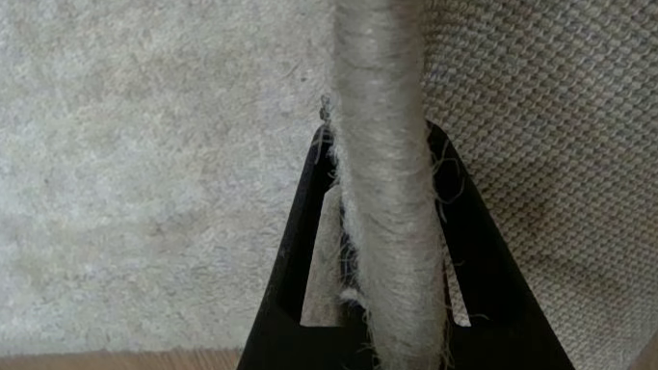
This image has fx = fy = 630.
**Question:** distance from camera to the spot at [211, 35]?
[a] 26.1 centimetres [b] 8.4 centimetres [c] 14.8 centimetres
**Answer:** [a] 26.1 centimetres

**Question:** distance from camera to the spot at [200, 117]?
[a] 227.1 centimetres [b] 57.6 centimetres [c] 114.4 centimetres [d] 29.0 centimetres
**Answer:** [d] 29.0 centimetres

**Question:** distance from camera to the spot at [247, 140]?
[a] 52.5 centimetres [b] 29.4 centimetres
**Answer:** [b] 29.4 centimetres

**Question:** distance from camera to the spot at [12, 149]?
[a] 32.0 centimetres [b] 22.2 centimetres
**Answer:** [a] 32.0 centimetres

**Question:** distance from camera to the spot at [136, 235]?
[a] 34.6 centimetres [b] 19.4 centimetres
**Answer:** [a] 34.6 centimetres

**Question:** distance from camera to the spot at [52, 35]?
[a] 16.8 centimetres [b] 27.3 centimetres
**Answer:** [b] 27.3 centimetres

